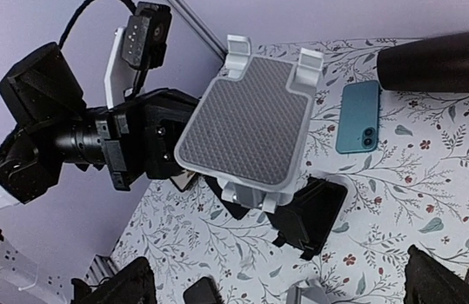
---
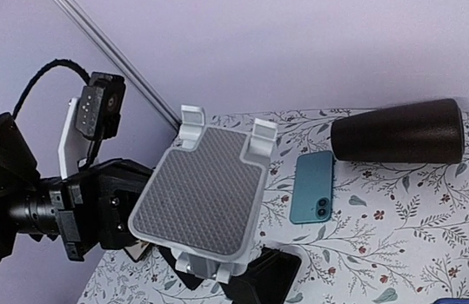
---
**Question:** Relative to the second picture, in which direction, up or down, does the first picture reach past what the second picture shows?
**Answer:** Down

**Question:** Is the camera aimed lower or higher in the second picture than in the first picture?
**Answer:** Higher

